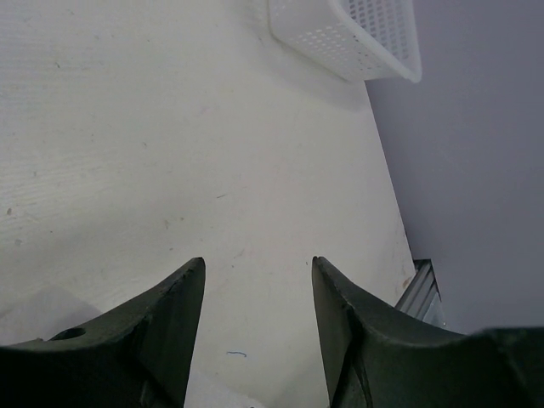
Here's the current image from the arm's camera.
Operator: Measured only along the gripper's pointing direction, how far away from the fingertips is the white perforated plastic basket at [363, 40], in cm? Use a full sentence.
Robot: The gripper's remaining advance to be level with the white perforated plastic basket at [363, 40] is 29.4cm.
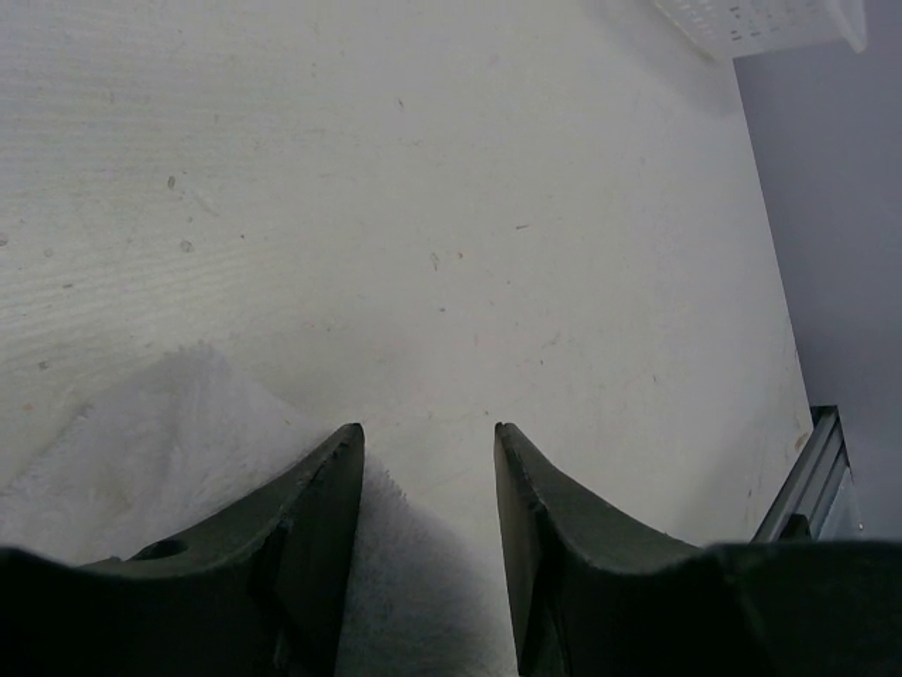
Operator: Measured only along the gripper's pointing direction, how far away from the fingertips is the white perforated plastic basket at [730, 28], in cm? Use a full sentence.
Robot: The gripper's remaining advance to be level with the white perforated plastic basket at [730, 28] is 37.4cm.
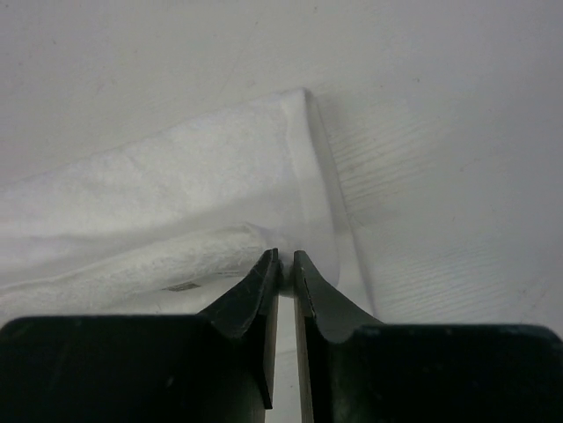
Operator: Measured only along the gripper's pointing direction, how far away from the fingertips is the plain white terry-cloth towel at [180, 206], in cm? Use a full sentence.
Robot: The gripper's remaining advance to be level with the plain white terry-cloth towel at [180, 206] is 10.3cm.
